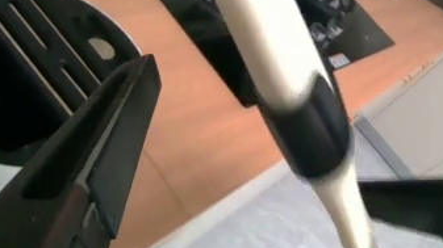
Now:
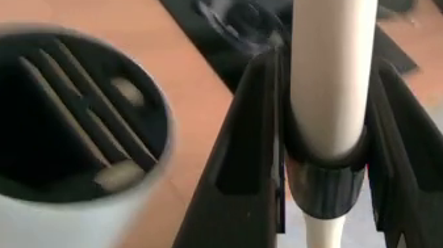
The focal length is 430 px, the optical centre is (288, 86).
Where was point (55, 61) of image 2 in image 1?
[19, 12]
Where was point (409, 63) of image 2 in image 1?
[386, 39]
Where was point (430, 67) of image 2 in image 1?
[406, 44]
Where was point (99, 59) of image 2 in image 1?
[70, 14]
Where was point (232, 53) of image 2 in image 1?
[210, 22]
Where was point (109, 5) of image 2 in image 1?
out of view
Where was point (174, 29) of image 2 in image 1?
out of view
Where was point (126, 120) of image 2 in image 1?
[101, 79]
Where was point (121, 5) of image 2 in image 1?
out of view
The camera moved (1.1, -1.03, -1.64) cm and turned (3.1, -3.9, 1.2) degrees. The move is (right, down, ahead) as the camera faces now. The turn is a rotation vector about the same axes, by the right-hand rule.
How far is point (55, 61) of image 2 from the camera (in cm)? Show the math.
In image 1: (19, 12)
Lens distortion: small
Corrected for the turn = (19, 12) rotated by (-3.1, 3.9, -1.2) degrees = (59, 43)
Parallax in y = 43 − 61 = -18 px
Pixels from centre = 43 − 86 = -43 px
Depth = (focal length × move down − pixels from centre × move ahead) / parallax = (430 × (-1.03) − (-43) × (-1.64)) / (-18) = (-442.9 − 70.52) / (-18) = -513.42 / (-18) = 28.5 cm
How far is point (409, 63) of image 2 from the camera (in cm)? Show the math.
In image 1: (386, 39)
Lens distortion: small
Corrected for the turn = (386, 39) rotated by (-3.1, 3.9, -1.2) degrees = (416, 59)
Parallax in x = 416 − 409 = 7 px, too small to triangulate
Estimated depth ≈ 118.3 cm
